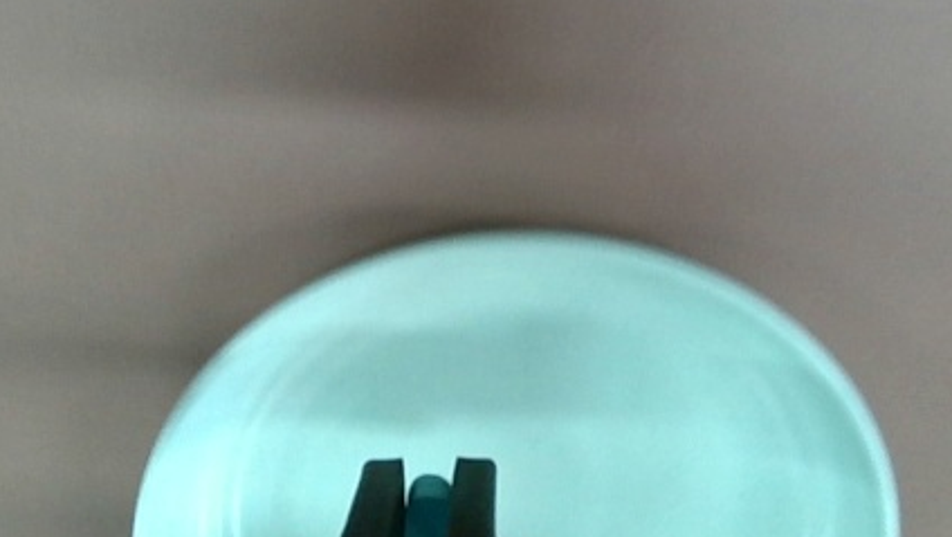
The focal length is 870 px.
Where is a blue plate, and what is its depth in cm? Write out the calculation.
Position in the image: (667, 425)
Opposite edges: (188, 391), (892, 482)
Span in the image = √((892 - 188)² + (482 - 391)²) = 710 px
Physical span ≈ 17.5 cm
Distance = focal length × physical span / span in the image = 870 × 17.5 / 710 = 21.4 cm
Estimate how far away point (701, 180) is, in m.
0.22
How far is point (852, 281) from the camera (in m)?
0.23
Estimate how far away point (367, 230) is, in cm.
22.0
